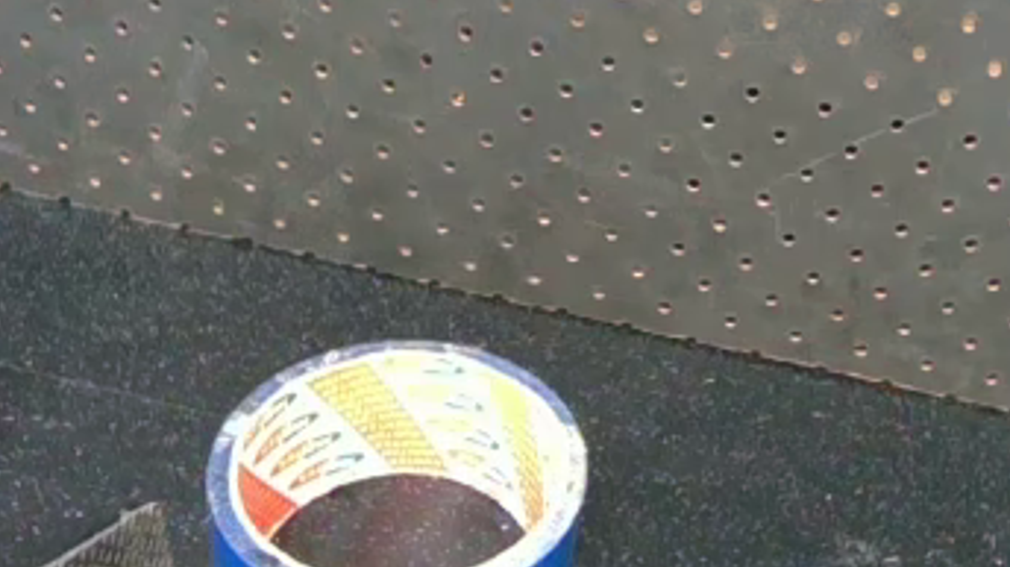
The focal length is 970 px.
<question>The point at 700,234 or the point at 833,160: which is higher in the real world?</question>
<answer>the point at 833,160</answer>
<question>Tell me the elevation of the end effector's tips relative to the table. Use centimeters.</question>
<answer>15.5 centimetres</answer>
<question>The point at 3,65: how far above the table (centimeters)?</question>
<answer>5.4 centimetres</answer>
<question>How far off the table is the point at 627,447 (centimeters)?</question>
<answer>0.0 centimetres</answer>
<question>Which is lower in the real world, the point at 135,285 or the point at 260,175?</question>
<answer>the point at 135,285</answer>
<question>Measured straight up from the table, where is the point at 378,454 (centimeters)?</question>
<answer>1.7 centimetres</answer>
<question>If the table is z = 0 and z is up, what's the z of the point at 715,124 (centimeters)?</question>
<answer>9.0 centimetres</answer>
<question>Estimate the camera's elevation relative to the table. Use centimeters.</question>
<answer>23.1 centimetres</answer>
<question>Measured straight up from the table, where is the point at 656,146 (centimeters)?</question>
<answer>7.8 centimetres</answer>
